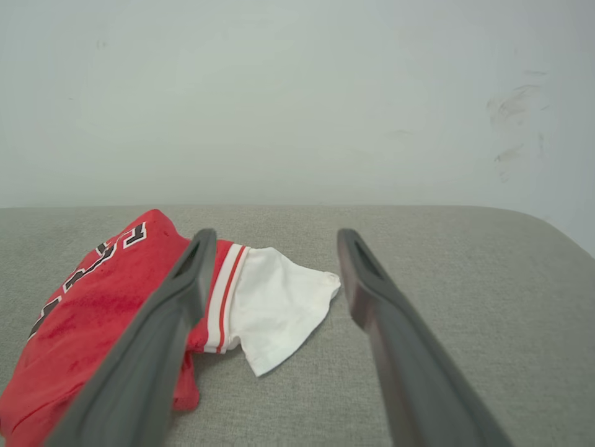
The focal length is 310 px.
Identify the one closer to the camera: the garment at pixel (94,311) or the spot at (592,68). the garment at pixel (94,311)
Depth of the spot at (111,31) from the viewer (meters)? about 0.500m
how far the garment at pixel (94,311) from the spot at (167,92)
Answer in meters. about 0.485m
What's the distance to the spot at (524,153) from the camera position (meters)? about 0.587m
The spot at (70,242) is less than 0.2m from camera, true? nope
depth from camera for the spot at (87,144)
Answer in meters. about 0.607m
